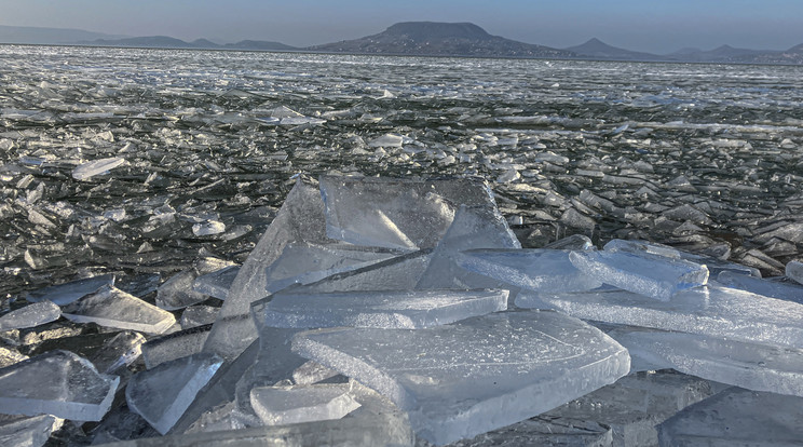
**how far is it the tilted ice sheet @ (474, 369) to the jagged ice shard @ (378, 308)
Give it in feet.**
Just about 0.7 feet.

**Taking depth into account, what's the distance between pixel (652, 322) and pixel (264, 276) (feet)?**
roughly 2.4 feet

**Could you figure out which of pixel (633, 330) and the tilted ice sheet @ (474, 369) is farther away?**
Pixel (633, 330), I'd say.

